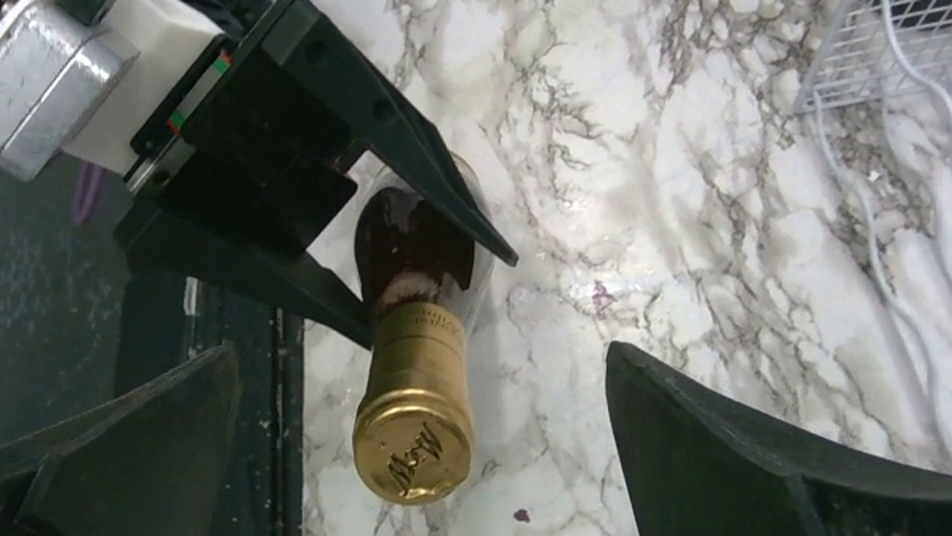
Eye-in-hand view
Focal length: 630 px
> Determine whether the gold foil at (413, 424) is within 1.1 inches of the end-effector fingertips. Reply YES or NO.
YES
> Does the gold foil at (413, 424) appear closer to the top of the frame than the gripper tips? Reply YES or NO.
NO
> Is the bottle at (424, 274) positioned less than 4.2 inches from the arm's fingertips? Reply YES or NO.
YES
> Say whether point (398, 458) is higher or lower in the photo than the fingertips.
lower
